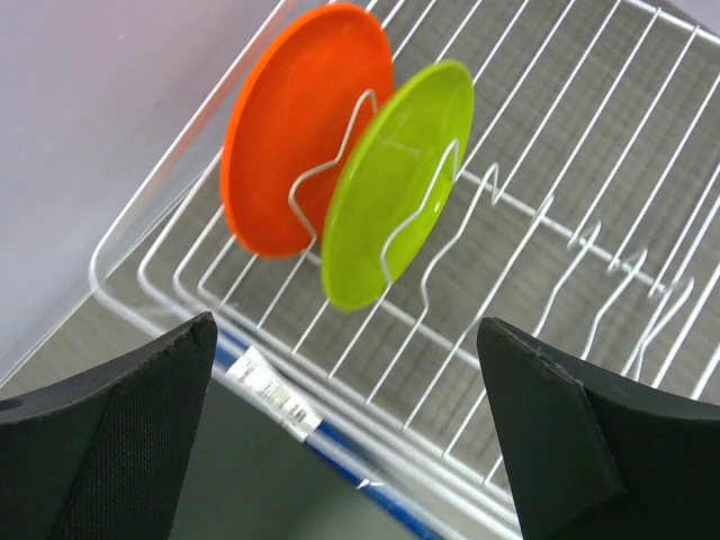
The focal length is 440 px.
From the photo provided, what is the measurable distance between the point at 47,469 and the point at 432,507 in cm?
28.1

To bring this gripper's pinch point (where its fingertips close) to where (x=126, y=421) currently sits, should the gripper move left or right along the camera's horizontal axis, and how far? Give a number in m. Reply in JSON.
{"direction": "left", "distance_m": 0.044}

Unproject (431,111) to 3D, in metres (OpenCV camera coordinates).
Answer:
(0.037, -0.084, 0.230)

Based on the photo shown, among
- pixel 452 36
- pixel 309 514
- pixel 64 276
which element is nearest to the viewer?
pixel 309 514

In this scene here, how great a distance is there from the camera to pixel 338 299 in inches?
9.37

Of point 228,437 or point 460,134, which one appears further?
point 228,437

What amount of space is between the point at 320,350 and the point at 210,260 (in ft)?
0.346

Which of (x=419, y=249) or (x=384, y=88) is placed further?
(x=419, y=249)

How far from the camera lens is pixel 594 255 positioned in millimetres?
320

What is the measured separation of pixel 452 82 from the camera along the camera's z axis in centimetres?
22.6

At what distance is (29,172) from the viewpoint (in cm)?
24.1

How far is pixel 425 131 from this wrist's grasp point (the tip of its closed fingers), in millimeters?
132

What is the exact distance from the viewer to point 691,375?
305mm

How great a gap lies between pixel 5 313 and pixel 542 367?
0.333 meters

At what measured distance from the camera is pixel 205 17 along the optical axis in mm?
266

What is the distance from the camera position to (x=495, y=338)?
13.0 cm

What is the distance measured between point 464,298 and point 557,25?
235mm

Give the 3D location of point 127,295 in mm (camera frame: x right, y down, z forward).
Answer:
(-173, 17, 326)

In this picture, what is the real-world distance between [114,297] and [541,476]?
0.320 meters

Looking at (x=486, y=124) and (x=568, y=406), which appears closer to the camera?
(x=568, y=406)

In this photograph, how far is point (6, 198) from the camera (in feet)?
0.788

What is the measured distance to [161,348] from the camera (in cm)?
10.9

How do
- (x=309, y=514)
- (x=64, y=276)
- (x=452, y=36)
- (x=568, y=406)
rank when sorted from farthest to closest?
(x=452, y=36) → (x=64, y=276) → (x=309, y=514) → (x=568, y=406)

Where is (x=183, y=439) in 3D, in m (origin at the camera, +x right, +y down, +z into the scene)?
(-0.048, 0.045, 0.119)

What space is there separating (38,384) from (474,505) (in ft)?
1.053

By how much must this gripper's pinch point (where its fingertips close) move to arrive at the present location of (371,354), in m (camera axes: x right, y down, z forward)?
(0.011, 0.040, 0.163)

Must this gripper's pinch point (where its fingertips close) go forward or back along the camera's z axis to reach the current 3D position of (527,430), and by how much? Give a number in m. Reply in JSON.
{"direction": "back", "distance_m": 0.042}
